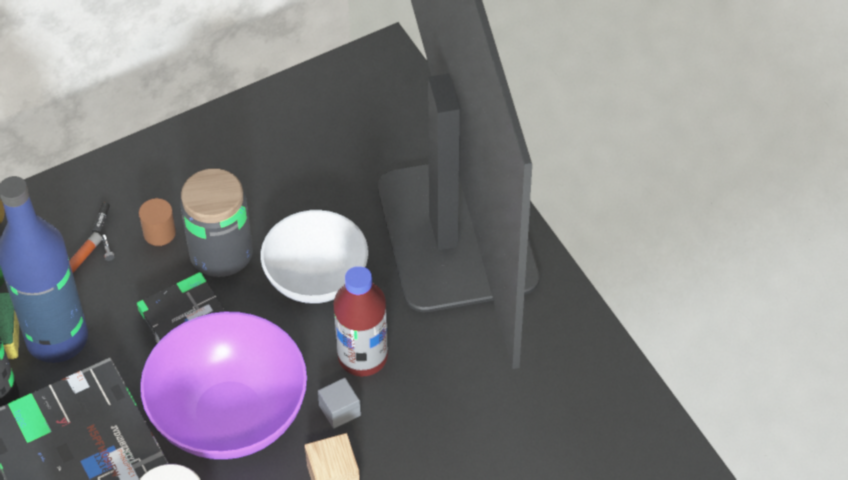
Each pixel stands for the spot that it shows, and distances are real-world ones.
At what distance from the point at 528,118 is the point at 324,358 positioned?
133.0 cm

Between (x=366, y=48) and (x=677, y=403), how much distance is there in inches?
26.55

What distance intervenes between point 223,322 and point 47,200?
0.335 m

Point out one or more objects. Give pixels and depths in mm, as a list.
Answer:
- bottle (360,324): 2226 mm

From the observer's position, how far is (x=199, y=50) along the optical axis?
276.4cm

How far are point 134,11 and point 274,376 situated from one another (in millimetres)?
620

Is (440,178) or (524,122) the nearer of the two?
(440,178)

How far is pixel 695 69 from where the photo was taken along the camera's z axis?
363.9 cm

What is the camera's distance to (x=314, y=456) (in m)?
2.199

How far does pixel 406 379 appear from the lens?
231.5 centimetres

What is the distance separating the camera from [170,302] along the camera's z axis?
2348 millimetres

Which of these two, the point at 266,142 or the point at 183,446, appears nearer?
the point at 183,446

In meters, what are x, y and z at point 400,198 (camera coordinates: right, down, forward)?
(-0.030, -0.053, 2.460)

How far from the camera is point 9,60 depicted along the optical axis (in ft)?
8.477

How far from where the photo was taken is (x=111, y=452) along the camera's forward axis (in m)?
2.197

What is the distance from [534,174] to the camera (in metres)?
3.497

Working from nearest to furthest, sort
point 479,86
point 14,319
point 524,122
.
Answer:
point 479,86, point 14,319, point 524,122

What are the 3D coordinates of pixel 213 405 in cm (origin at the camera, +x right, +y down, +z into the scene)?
(-24.9, 19.6, 229.1)
